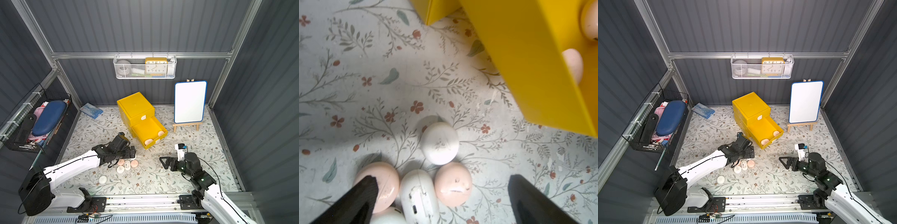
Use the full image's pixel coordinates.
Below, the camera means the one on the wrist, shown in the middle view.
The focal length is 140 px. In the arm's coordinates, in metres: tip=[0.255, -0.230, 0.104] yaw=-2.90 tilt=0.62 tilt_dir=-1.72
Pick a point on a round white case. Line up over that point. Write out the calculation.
Round white case: at (439, 143)
Spot straight below the gripper: (425, 155)
Offset right in the image ≈ 0.015 m
Offset up in the image ≈ 0.013 m
Image right, in the arm's axes = (cos(yaw), sin(yaw)) = (cos(-2.90), sin(-2.90)) = (-0.971, -0.239)
Image up, in the arm's axes = (-sin(yaw), cos(yaw)) = (0.239, -0.971)
Move = offset right × image right + offset up × image up = 0.015 × (-0.971, -0.239) + 0.013 × (0.239, -0.971) = (-0.011, -0.016) m
New position = tip + move = (0.255, -0.230) + (-0.011, -0.016) = (0.244, -0.246) m
Distance to move = √((-0.011)² + (-0.016)²) = 0.019 m
Lined up before moving (within 0.02 m)? 0.019 < 0.02, so yes
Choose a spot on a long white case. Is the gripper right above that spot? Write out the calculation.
Long white case: at (419, 196)
Spot straight below the gripper: (425, 155)
Offset right in the image ≈ -0.008 m
Offset up in the image ≈ -0.040 m
Image right, in the arm's axes = (cos(yaw), sin(yaw)) = (cos(-2.90), sin(-2.90)) = (-0.971, -0.239)
Image up, in the arm's axes = (-sin(yaw), cos(yaw)) = (0.239, -0.971)
Move = offset right × image right + offset up × image up = -0.008 × (-0.971, -0.239) + (-0.040) × (0.239, -0.971) = (-0.002, 0.041) m
New position = tip + move = (0.255, -0.230) + (-0.002, 0.041) = (0.253, -0.189) m
Distance to move = √((-0.002)² + 0.041²) = 0.041 m
Lined up (within 0.02 m)? 0.041 ≥ 0.02, so no
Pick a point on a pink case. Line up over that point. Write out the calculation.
Pink case: at (454, 183)
Spot straight below the gripper: (425, 155)
Offset right in the image ≈ 0.034 m
Offset up in the image ≈ -0.033 m
Image right, in the arm's axes = (cos(yaw), sin(yaw)) = (cos(-2.90), sin(-2.90)) = (-0.971, -0.239)
Image up, in the arm's axes = (-sin(yaw), cos(yaw)) = (0.239, -0.971)
Move = offset right × image right + offset up × image up = 0.034 × (-0.971, -0.239) + (-0.033) × (0.239, -0.971) = (-0.041, 0.024) m
New position = tip + move = (0.255, -0.230) + (-0.041, 0.024) = (0.214, -0.206) m
Distance to move = √((-0.041)² + 0.024²) = 0.048 m
Lined up before moving (within 0.02 m)? 0.048 ≥ 0.02, so no
